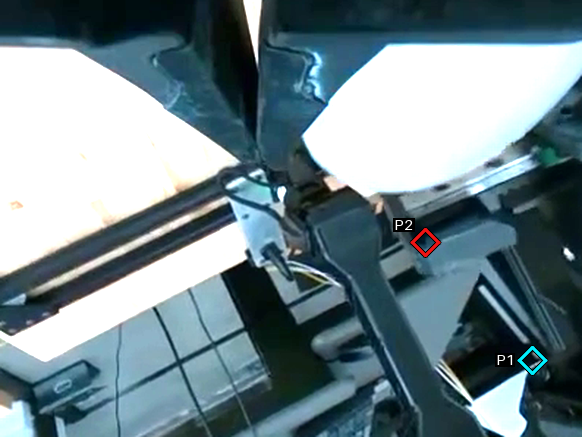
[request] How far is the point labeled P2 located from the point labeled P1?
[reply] 2971 millimeters
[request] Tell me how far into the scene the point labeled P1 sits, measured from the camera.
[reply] 2673 millimeters
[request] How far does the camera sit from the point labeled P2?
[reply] 154 millimeters
